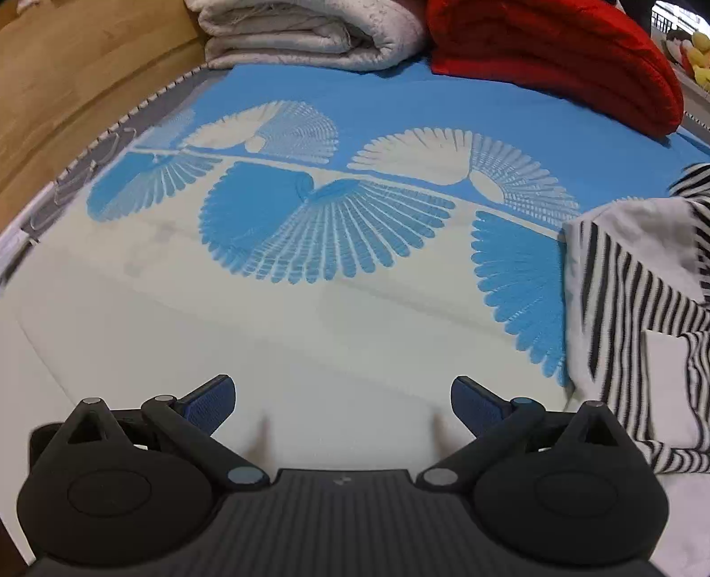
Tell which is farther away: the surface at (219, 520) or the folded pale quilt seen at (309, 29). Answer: Farther: the folded pale quilt seen at (309, 29)
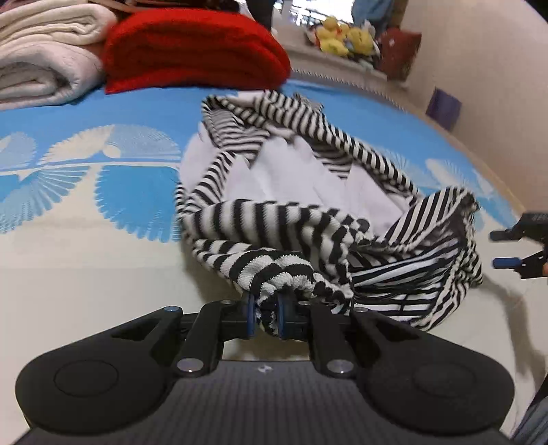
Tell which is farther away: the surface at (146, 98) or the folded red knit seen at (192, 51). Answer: Farther: the folded red knit seen at (192, 51)
